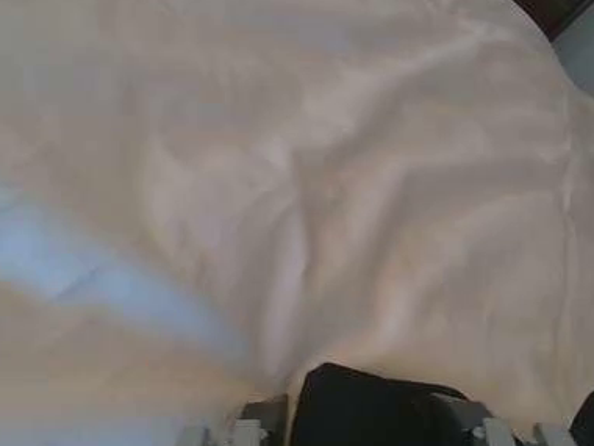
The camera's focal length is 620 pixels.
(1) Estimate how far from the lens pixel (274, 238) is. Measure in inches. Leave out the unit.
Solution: 9.7
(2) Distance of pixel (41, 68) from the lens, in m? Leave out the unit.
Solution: 0.220
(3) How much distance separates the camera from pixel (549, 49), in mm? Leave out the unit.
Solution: 1178
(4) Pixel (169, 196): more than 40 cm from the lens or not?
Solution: No
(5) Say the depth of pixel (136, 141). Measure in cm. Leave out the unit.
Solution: 23.3
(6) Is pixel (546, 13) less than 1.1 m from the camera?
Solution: No
